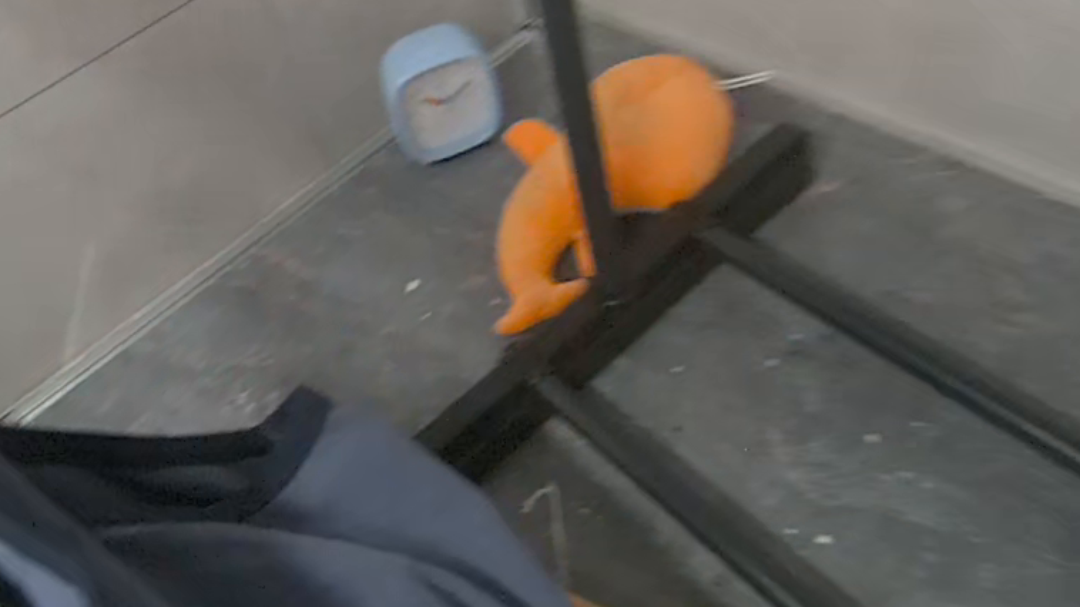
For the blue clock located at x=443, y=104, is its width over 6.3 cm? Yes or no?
Yes.
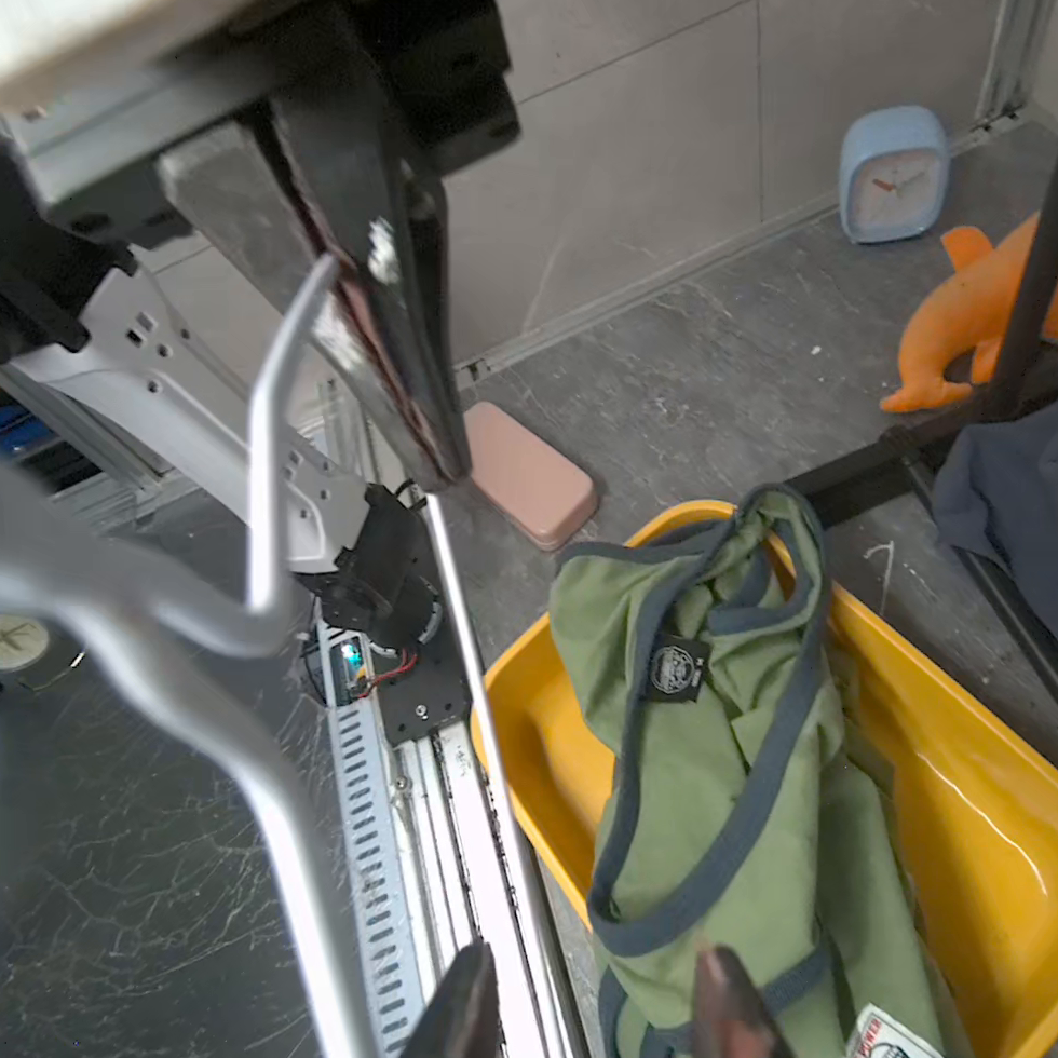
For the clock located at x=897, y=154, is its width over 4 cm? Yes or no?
Yes.
